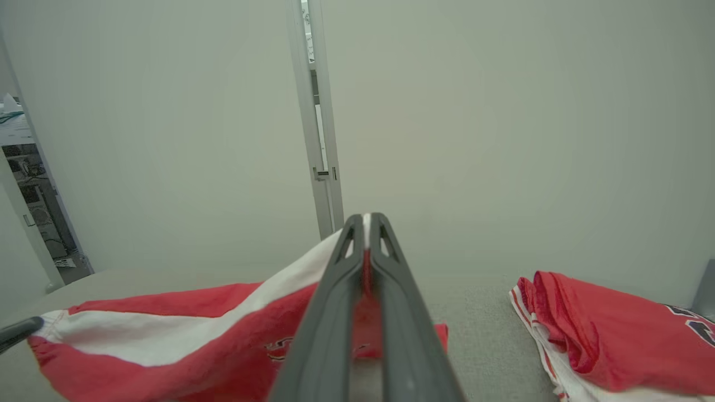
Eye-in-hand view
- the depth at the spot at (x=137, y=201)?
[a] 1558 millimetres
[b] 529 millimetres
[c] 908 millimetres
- c
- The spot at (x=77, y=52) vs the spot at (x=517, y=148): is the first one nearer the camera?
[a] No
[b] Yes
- a
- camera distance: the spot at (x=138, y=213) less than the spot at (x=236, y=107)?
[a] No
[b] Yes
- a
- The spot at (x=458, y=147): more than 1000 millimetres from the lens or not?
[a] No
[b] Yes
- a
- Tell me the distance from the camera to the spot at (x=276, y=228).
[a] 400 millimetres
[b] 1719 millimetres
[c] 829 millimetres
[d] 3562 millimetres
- c
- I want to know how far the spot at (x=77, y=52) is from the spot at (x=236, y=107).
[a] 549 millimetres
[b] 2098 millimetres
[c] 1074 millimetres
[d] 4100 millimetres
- a
